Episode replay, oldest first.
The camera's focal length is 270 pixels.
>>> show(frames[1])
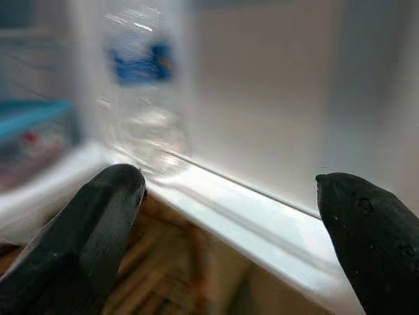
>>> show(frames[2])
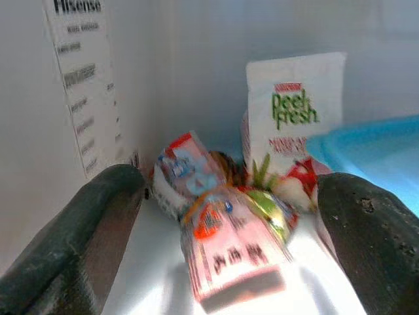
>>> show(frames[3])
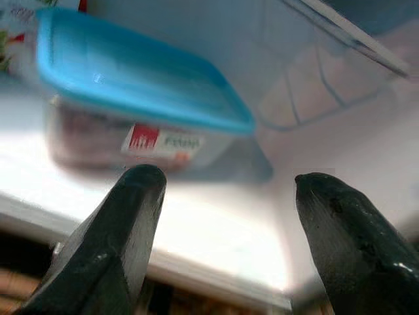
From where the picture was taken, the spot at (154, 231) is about 8.9 cm away.
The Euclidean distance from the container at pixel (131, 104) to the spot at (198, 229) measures 11.9 cm.
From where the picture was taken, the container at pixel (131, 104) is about 17.9 cm away.
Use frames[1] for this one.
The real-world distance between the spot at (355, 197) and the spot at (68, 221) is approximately 7.7 cm.
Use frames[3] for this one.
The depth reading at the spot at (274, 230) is 27.0 cm.
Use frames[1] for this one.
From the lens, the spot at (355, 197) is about 7.6 cm away.
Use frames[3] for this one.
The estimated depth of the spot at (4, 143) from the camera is 19.9 cm.
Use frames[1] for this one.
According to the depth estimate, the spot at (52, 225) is 6.3 cm from the camera.
